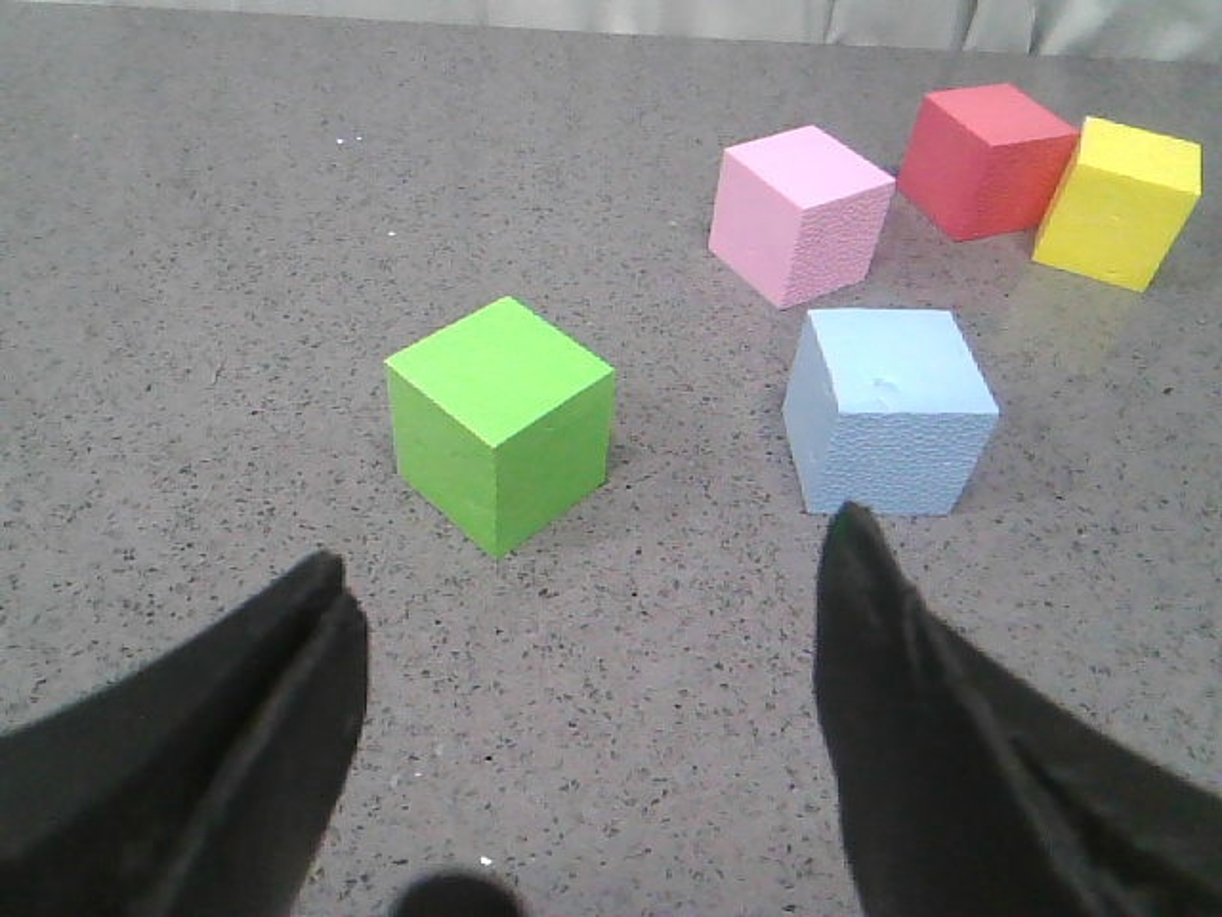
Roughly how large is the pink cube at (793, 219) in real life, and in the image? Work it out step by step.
True size ≈ 9.4 cm
Endpoints: (768, 299), (822, 130)
Size in pixels = √((822 − 768)² + (299 − 130)²) = 177 px
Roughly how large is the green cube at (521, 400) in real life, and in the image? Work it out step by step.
True size ≈ 8.9 cm
Endpoints: (410, 484), (586, 352)
Size in pixels = √((586 − 410)² + (484 − 352)²) = 220 px
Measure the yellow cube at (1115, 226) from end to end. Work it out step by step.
True size ≈ 8.2 cm
Endpoints: (1100, 278), (1143, 130)
Size in pixels = √((1143 − 1100)² + (278 − 130)²) = 154 px
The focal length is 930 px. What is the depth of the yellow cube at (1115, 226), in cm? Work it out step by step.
Depth = focal length × true size / size in pixels = 930 × 8.2 / 154 = 49.5 cm
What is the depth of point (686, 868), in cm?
28.0
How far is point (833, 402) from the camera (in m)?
0.353
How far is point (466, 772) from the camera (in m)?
0.296
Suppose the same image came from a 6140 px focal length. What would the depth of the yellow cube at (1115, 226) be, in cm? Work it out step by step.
Depth = focal length × true size / size in pixels = 6140 × 8.2 / 154 = 326.9 cm
